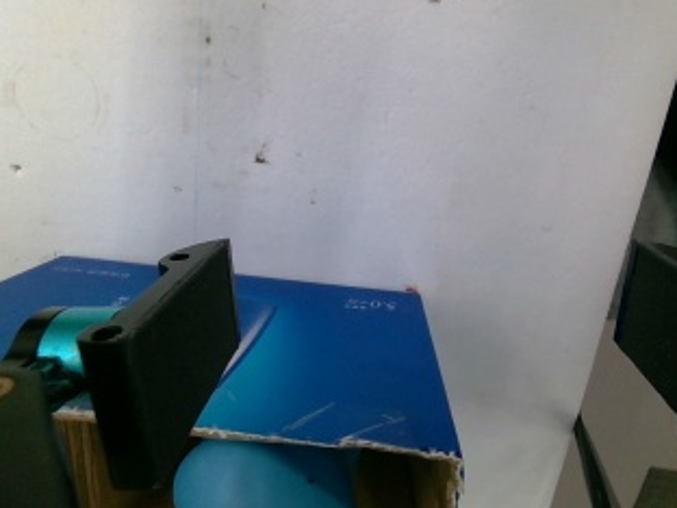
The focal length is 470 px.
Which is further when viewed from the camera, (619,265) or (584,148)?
(619,265)

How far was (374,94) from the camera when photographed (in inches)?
11.54

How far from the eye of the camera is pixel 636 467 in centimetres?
111.0

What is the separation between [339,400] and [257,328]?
0.076 m

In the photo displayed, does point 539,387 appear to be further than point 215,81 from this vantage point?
Yes

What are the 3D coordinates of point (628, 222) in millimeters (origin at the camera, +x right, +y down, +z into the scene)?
(201, -22, 307)

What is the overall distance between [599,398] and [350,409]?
1093 millimetres

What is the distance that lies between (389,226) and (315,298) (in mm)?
69

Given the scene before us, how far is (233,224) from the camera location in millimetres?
323

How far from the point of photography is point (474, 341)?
0.340 meters

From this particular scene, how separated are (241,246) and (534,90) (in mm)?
217

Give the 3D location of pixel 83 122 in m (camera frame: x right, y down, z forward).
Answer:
(-0.159, -0.083, 0.310)

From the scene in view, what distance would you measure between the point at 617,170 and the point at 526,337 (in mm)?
134

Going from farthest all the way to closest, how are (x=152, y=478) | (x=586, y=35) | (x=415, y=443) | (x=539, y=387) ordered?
1. (x=539, y=387)
2. (x=586, y=35)
3. (x=415, y=443)
4. (x=152, y=478)

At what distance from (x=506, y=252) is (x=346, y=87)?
0.154 meters

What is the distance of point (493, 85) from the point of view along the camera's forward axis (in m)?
0.287

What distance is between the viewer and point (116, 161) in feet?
1.036

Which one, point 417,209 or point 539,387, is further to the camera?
point 539,387

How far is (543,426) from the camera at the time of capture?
360 millimetres

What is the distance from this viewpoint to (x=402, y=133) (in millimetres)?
299

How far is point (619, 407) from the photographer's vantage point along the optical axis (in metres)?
1.060

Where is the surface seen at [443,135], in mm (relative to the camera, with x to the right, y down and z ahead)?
(68, -76, 298)

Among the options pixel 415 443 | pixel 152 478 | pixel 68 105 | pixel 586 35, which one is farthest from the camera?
pixel 68 105
